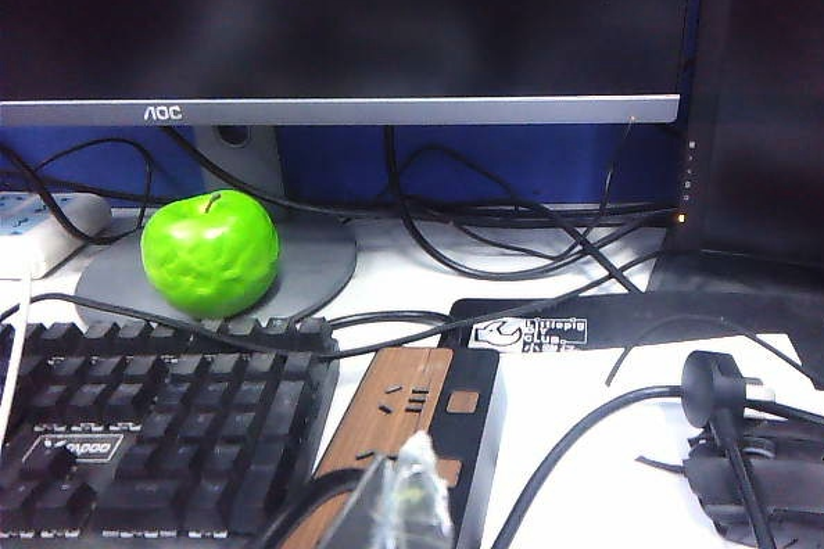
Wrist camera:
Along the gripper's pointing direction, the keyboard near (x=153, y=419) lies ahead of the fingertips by 5.3 in.
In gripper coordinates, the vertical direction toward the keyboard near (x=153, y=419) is down.
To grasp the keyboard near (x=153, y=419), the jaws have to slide left.
